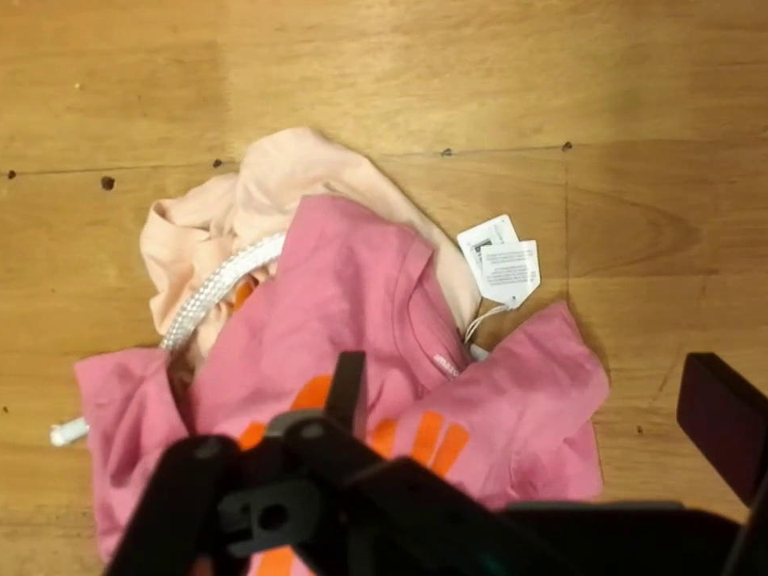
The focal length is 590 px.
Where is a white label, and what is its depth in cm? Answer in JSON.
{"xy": [510, 269], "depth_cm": 34.4}
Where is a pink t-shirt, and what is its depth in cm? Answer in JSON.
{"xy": [489, 418], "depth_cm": 28.3}
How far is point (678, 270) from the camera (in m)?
0.33
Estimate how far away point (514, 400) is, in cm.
28.9
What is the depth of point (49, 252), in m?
0.39
